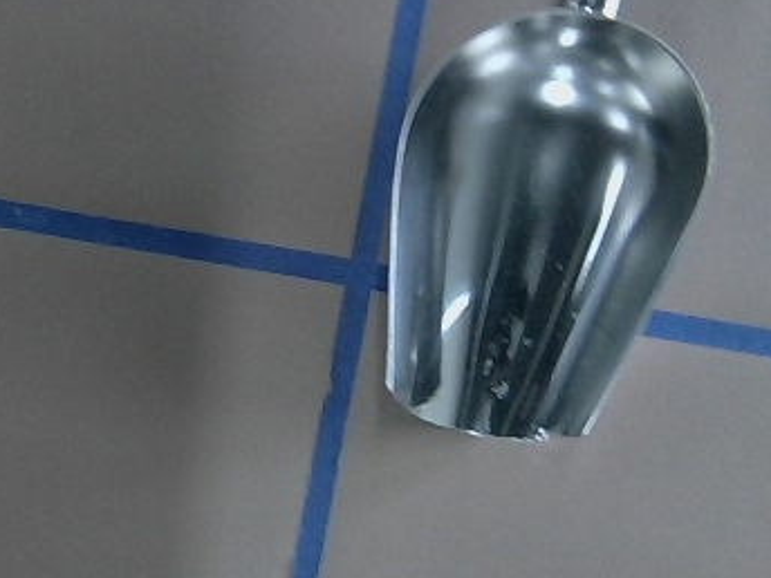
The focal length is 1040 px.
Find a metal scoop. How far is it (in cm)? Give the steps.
Location: (552, 166)
Opposite edges: (471, 40), (710, 143)
Span in the image = sqrt((710 - 471)^2 + (143 - 40)^2) = 260 px
Actual span: about 8.0 cm
Depth = focal length * actual span / span in the image = 1040 * 8.0 / 260 = 32.0 cm
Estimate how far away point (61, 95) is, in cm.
37.6
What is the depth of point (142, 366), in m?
0.378
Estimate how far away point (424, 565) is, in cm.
37.4
